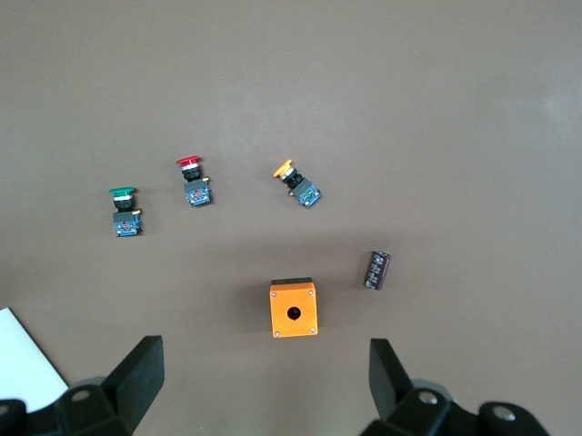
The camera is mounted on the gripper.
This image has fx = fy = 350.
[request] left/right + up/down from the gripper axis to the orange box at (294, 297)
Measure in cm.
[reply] right 1.6, down 10.9
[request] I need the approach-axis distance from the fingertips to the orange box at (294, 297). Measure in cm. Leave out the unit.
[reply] 38.4
